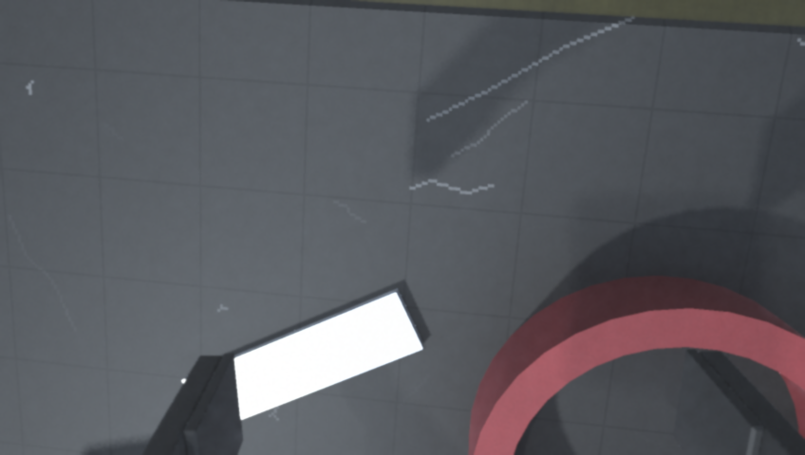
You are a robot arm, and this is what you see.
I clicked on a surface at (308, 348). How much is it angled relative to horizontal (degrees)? 0°
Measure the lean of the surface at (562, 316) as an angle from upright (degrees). 0°
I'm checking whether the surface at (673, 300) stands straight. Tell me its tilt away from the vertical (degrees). 0°
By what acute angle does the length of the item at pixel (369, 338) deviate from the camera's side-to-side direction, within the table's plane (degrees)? 25°
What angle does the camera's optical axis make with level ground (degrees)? 76°
